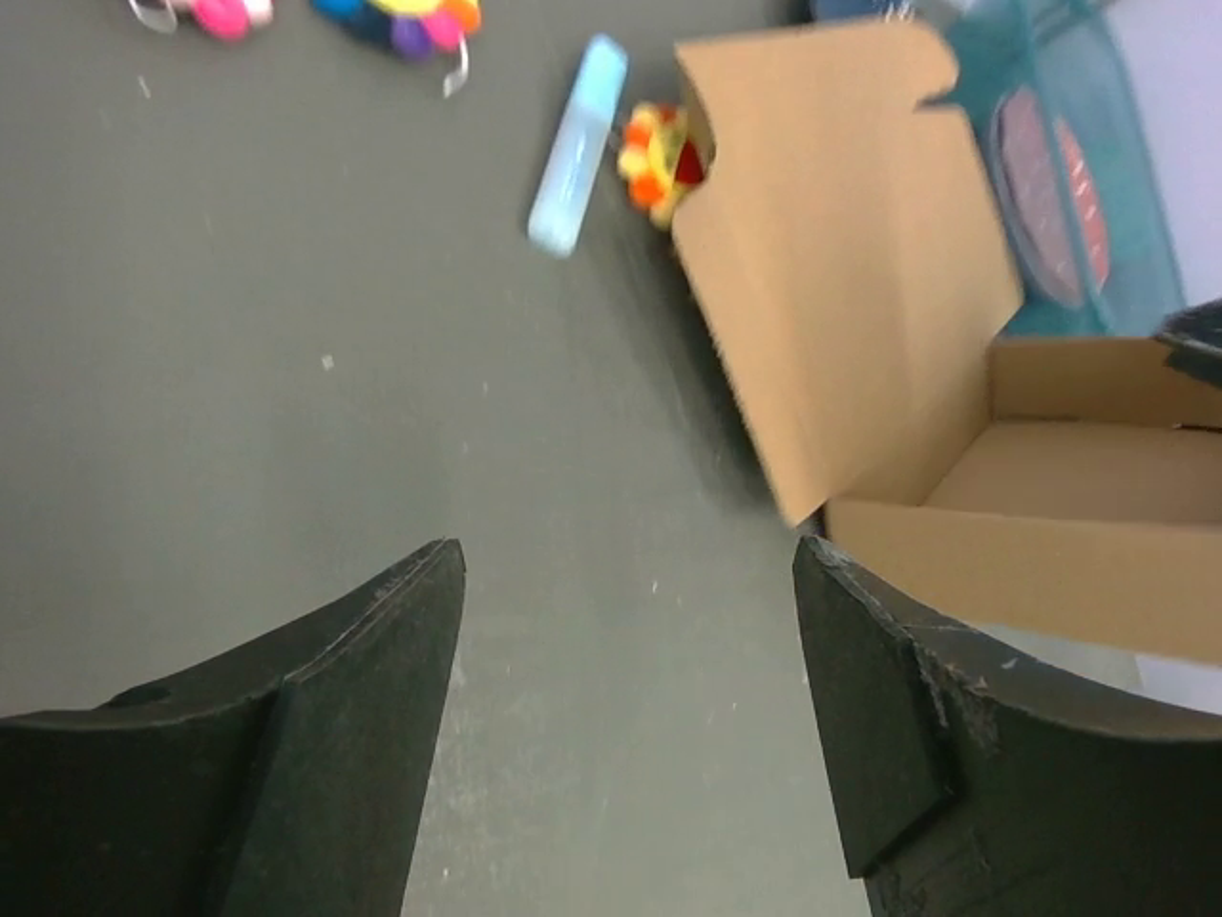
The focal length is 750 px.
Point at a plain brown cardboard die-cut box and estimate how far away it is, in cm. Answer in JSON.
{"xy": [1024, 482], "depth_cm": 48.3}
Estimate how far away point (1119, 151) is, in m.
0.717
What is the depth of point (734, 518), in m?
0.381
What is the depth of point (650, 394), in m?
0.362
